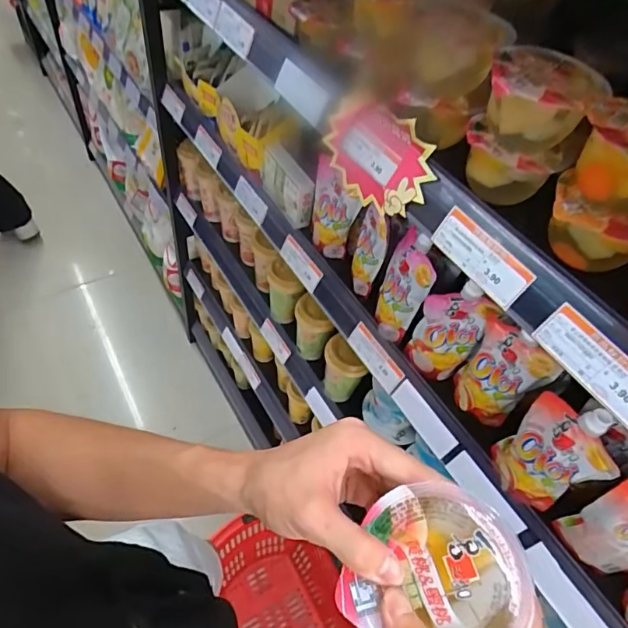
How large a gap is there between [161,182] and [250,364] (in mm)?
554

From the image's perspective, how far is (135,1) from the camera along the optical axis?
40.29 inches

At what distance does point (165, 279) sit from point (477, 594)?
1.384 m

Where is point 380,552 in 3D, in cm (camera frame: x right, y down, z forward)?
(3.5, 12.7, 26.2)

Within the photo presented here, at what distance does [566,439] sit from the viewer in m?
0.457

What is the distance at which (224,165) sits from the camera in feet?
2.727

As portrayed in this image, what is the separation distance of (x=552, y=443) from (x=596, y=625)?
0.598 ft

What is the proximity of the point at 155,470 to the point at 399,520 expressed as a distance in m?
0.174

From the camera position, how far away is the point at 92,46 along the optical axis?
1.259m

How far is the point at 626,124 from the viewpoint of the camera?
33.0 centimetres

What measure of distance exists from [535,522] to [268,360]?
741mm

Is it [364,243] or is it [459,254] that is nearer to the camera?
[459,254]

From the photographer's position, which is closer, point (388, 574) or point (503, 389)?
point (388, 574)

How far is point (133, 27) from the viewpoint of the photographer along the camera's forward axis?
102.3cm

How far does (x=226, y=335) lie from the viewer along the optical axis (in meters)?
1.255

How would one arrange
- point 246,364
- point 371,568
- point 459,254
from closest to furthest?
point 371,568 → point 459,254 → point 246,364

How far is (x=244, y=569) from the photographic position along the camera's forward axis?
1.219 metres

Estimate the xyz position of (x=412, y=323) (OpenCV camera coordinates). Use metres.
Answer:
(0.119, 0.011, 0.591)

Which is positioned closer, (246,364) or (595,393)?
(595,393)

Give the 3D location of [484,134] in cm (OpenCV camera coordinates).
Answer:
(14.4, -15.3, 40.7)

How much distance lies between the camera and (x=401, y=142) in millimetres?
451

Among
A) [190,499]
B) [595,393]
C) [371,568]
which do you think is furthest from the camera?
[595,393]

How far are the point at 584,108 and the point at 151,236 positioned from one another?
1.448 meters
